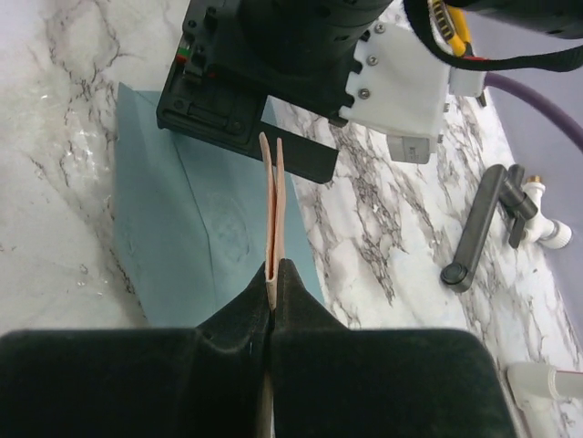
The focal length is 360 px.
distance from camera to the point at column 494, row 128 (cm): 51
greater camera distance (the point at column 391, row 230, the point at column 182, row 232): point at column 391, row 230
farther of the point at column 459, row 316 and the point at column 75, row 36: point at column 459, row 316
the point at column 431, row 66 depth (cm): 20
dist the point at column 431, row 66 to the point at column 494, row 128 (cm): 38
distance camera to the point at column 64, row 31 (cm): 23
